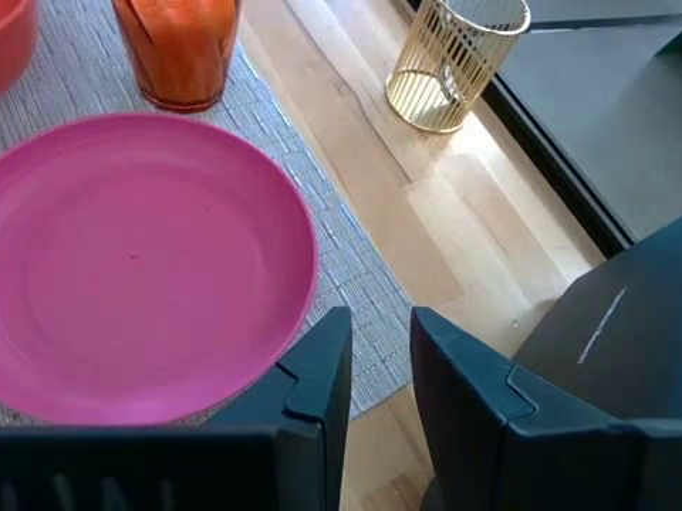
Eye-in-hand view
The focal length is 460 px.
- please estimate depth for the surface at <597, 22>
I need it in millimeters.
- The depth is 2302 millimeters.
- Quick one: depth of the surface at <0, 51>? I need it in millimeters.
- About 259 millimeters from the camera.
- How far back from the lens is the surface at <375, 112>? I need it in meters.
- Around 0.392 meters.
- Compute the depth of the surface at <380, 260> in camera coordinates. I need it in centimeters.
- About 32.0 centimeters from the camera.
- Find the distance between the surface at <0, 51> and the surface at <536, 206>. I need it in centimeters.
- About 38.2 centimeters apart.
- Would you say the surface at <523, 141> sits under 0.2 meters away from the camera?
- no
